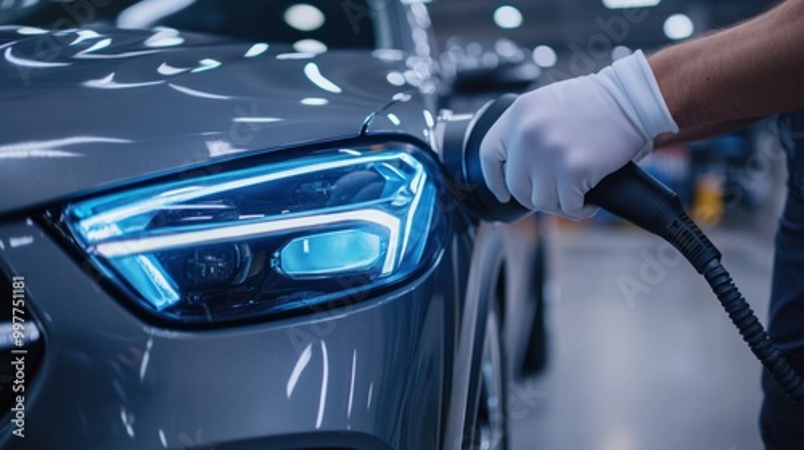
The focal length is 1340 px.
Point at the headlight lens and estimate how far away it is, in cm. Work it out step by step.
Pixel: (266, 235)
Edge pixels: (89, 254), (443, 216)
Apparent size = √((443 - 89)² + (254 - 216)²) = 356 px
True size ≈ 32.1 cm
Depth = focal length × true size / apparent size = 1340 × 32.1 / 356 = 120.8 cm
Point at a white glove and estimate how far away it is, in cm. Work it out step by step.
Pixel: (574, 137)
Edge pixels: (489, 187), (658, 87)
Apparent size = √((658 - 489)² + (187 - 87)²) = 196 px
True size ≈ 18.9 cm
Depth = focal length × true size / apparent size = 1340 × 18.9 / 196 = 129.2 cm
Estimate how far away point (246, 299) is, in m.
1.197
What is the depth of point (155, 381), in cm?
114.5
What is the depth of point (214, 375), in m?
1.156
